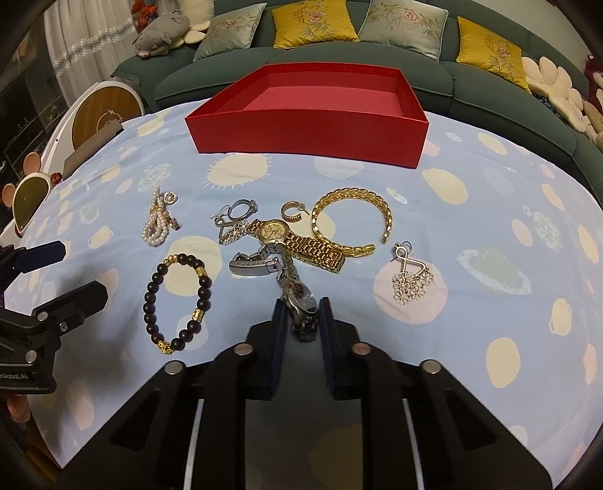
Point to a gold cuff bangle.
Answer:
(352, 221)

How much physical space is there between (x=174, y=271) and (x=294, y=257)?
89 millimetres

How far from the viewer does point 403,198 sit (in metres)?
0.170

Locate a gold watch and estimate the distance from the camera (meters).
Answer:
(298, 239), 0.153 meters

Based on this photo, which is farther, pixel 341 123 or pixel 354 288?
pixel 341 123

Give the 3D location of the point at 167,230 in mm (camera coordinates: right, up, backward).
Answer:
(-114, 12, -173)

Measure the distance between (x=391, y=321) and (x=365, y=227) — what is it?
0.224 ft

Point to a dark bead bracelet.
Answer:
[177,298]

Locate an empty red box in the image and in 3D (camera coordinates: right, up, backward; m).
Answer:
[309, 130], at (0.007, 0.101, -0.189)

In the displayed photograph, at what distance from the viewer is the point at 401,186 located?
0.586 ft

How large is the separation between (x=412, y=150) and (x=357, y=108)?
0.481 ft

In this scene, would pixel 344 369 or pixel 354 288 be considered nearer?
pixel 344 369

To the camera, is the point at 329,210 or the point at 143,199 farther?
the point at 143,199

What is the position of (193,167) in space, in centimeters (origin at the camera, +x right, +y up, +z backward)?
(-11.9, 8.5, -22.6)

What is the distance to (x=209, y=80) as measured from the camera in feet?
2.546

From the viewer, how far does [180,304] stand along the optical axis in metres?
0.135

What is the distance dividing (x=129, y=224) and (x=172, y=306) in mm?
122

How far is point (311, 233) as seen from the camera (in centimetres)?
15.7

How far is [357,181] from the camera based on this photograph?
0.186m

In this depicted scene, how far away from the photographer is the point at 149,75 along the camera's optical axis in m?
0.816

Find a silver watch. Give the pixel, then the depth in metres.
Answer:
(290, 281), 0.130 metres

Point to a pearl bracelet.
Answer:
(158, 222)

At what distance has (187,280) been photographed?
0.477 ft
